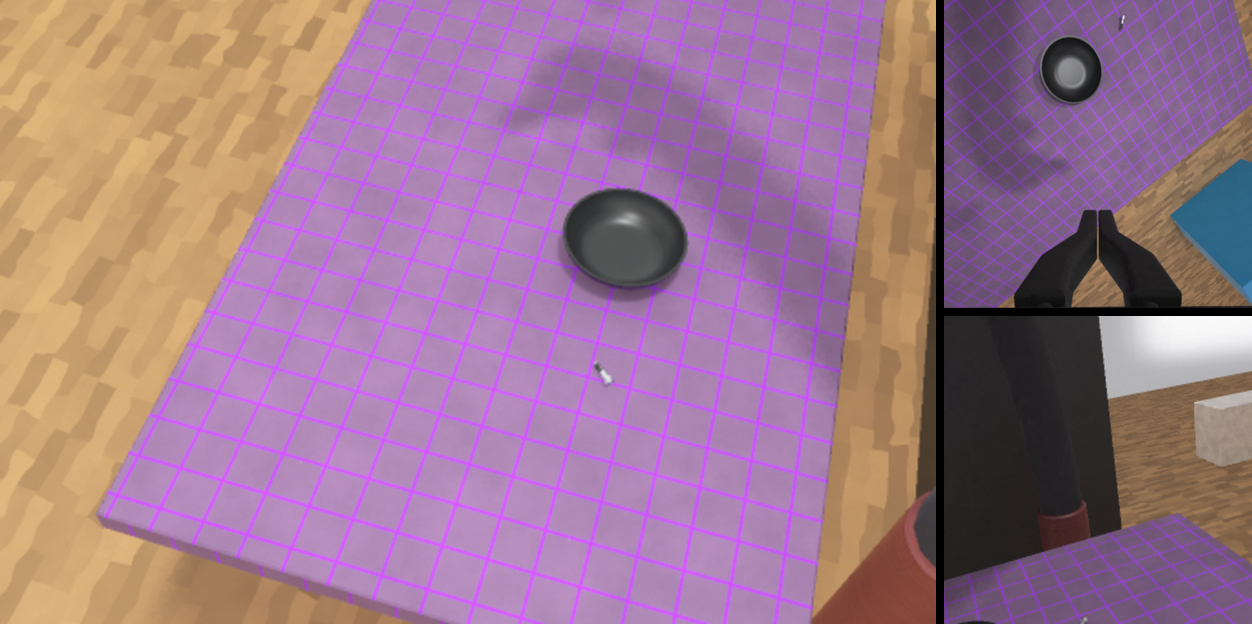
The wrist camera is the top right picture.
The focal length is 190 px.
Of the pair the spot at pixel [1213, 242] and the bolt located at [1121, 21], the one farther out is the spot at pixel [1213, 242].
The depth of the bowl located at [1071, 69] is 37 centimeters.
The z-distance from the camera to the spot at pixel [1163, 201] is 149 centimeters.
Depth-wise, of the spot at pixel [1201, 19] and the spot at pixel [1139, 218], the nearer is the spot at pixel [1201, 19].
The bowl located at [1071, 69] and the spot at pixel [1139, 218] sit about 135 centimeters from each other.
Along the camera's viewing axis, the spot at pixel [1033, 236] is 47 centimeters out.
